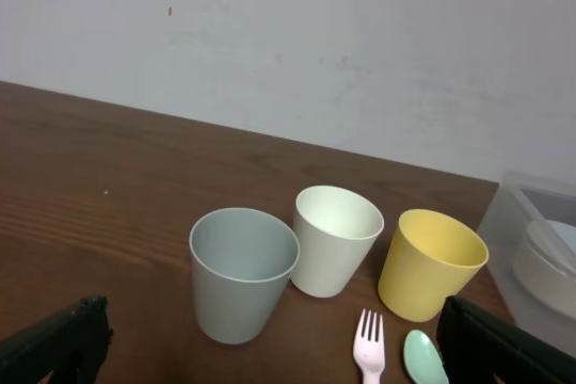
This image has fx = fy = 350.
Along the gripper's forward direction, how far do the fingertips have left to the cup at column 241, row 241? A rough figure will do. 17 cm
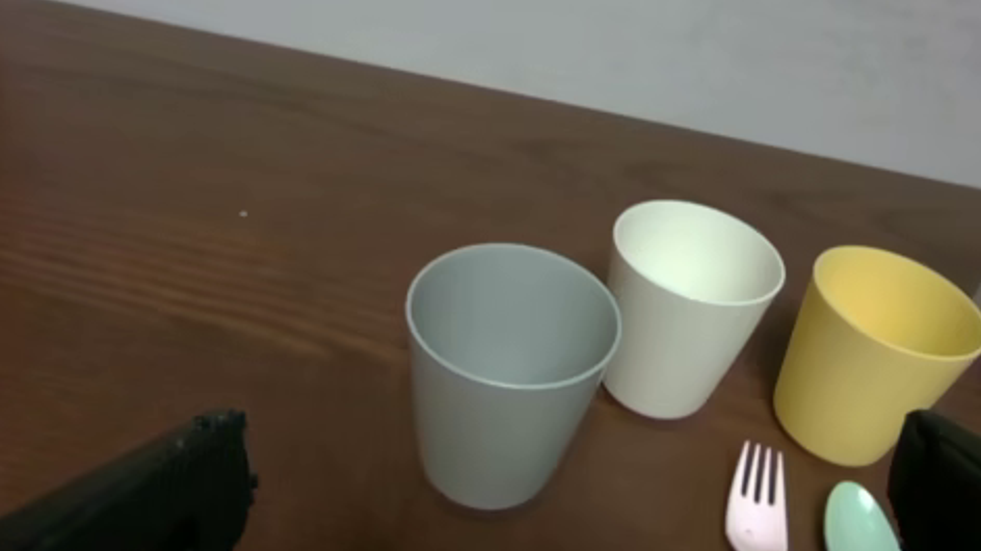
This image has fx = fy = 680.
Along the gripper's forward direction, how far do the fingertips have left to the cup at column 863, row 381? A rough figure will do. 15 cm
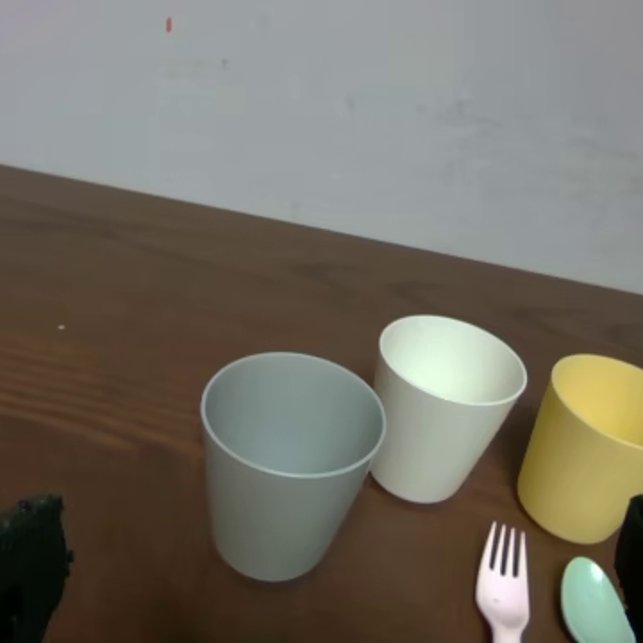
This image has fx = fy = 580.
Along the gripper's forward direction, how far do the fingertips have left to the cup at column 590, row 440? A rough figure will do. 15 cm
